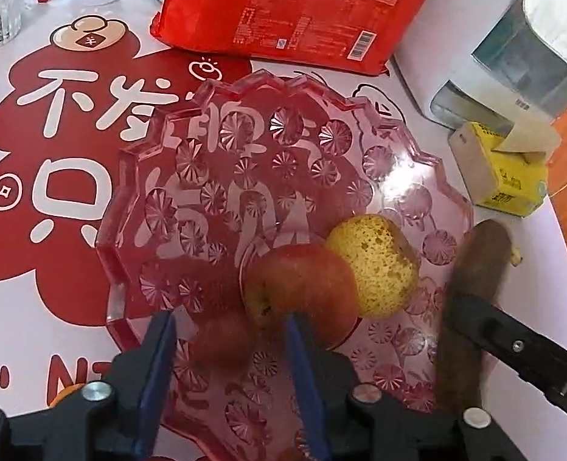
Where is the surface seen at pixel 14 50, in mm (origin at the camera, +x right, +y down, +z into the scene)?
(-244, -172, 252)

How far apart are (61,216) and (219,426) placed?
0.550 feet

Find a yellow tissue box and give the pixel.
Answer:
[508,180]

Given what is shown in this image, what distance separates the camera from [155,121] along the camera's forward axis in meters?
0.193

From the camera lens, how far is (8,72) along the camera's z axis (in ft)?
0.789

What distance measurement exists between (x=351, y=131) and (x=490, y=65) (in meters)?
0.233

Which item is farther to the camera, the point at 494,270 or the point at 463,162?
the point at 463,162

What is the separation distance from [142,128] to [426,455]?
28.1 centimetres

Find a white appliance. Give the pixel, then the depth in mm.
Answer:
(502,16), 298 mm

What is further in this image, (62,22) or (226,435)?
(62,22)

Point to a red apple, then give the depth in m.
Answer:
(308, 283), 0.197 m

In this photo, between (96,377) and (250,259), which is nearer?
(96,377)

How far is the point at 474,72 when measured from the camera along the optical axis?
36.2 centimetres

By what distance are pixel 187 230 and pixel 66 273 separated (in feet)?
0.268

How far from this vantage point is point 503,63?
14.24 inches

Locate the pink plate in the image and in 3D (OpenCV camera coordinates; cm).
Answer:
(229, 157), at (-3.7, -5.0, 25.1)

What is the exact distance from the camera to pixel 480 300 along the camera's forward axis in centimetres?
16.1

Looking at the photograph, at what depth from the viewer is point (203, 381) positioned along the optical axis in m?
0.168

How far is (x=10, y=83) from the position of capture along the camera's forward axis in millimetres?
237

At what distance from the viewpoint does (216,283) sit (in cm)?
23.2

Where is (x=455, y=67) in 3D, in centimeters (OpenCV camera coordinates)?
(20.6, -18.4, 37.1)

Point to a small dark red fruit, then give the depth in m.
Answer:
(222, 339), 0.207 m

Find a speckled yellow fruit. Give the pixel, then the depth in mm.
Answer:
(378, 265), 229 mm
